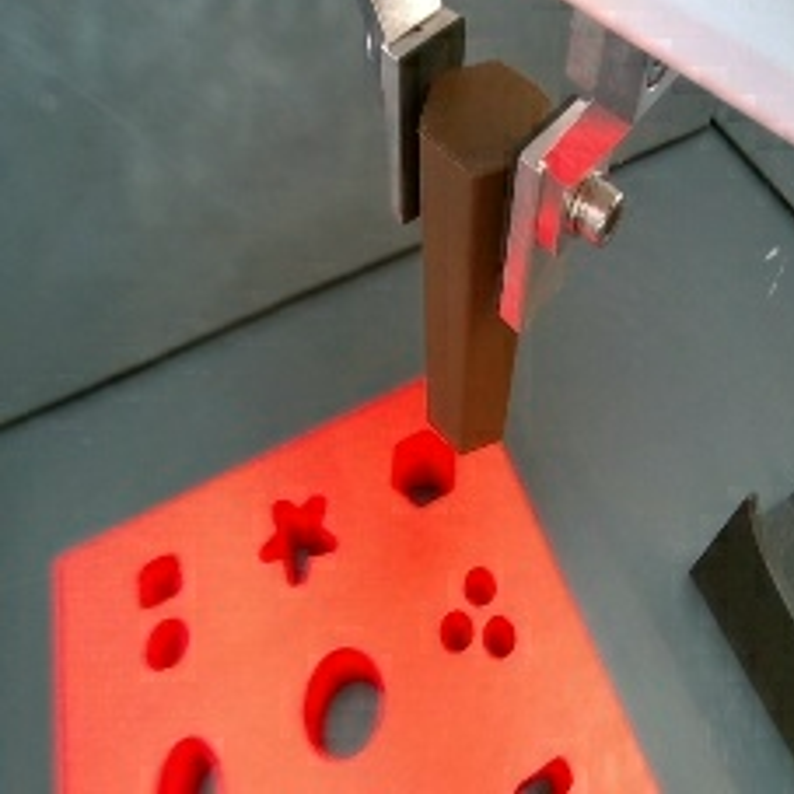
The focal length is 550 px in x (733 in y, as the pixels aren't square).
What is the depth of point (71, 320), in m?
0.365
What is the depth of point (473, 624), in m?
0.259
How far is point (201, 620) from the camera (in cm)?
26.0
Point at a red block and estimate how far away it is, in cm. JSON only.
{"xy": [215, 631], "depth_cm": 25.8}
